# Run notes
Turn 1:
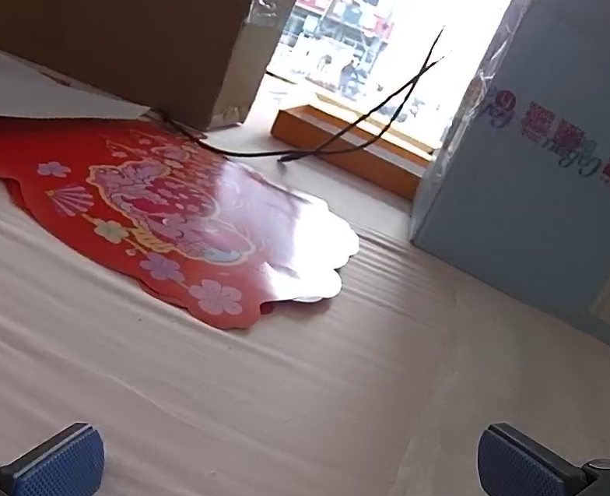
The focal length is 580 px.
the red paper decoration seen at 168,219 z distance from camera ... 32 centimetres
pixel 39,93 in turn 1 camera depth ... 42 centimetres
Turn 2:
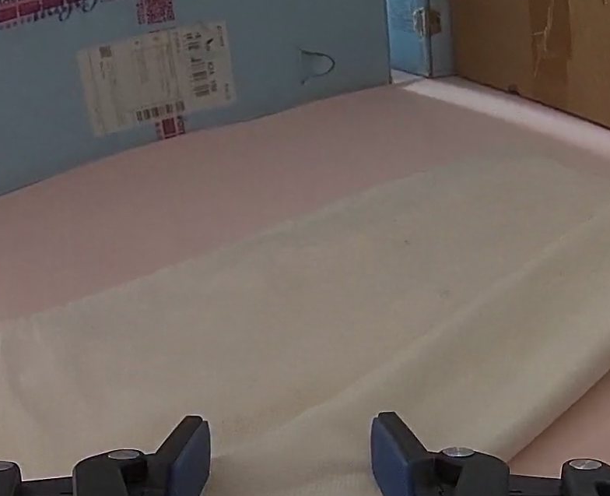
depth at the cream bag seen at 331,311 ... 23 centimetres
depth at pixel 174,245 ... 30 centimetres
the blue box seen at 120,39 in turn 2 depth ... 43 centimetres
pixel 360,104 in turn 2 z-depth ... 51 centimetres
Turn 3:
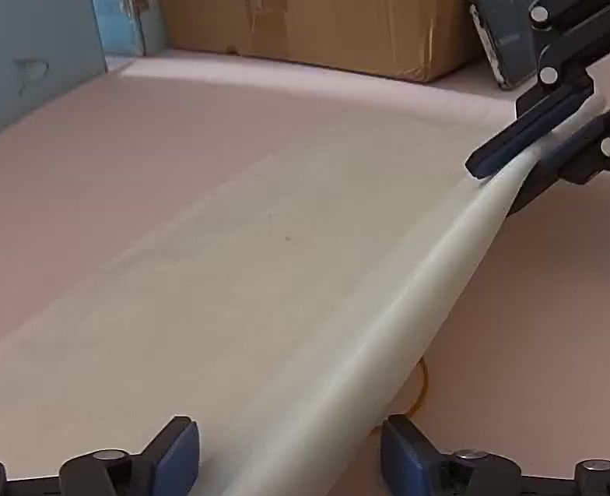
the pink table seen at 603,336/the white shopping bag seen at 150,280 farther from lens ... The white shopping bag
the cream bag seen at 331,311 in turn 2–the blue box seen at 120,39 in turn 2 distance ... 32 centimetres
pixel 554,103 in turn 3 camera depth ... 20 centimetres
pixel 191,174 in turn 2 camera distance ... 40 centimetres
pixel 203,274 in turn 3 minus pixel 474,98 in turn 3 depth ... -14 centimetres
